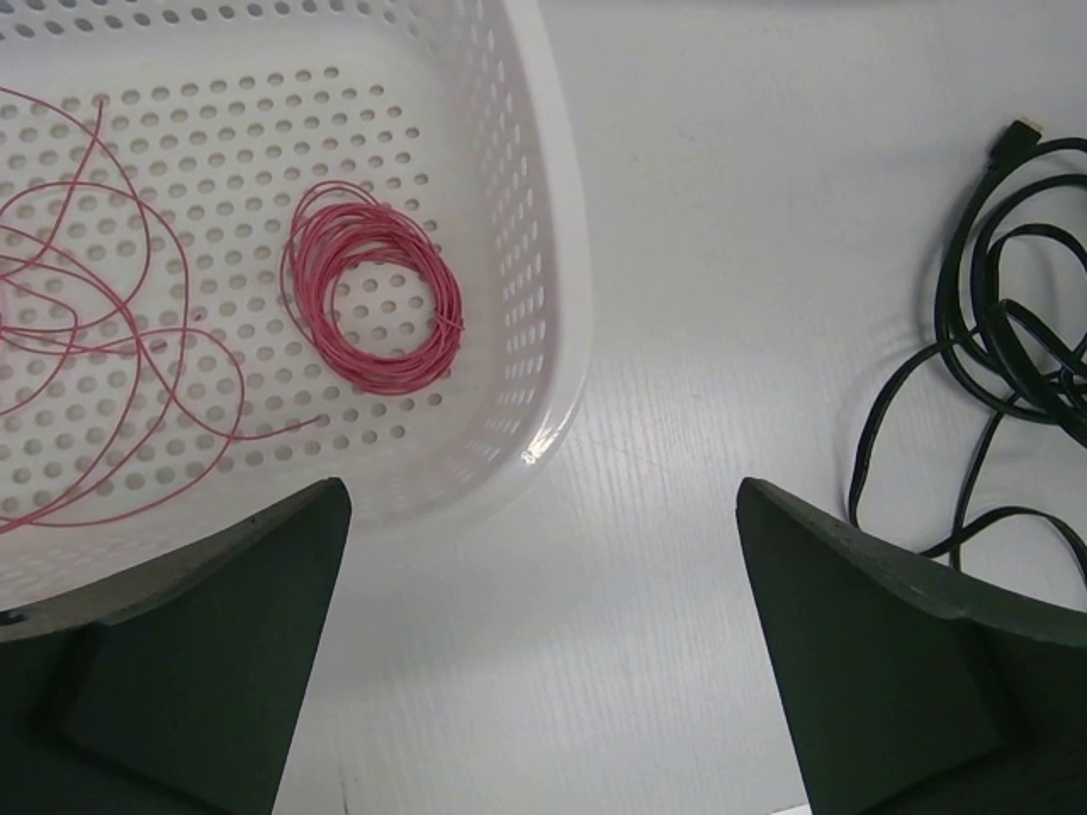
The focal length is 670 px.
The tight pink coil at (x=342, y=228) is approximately six centimetres in width.
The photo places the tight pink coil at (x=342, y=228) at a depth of twenty-eight centimetres.
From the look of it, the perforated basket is twenty-nine centimetres from the camera.
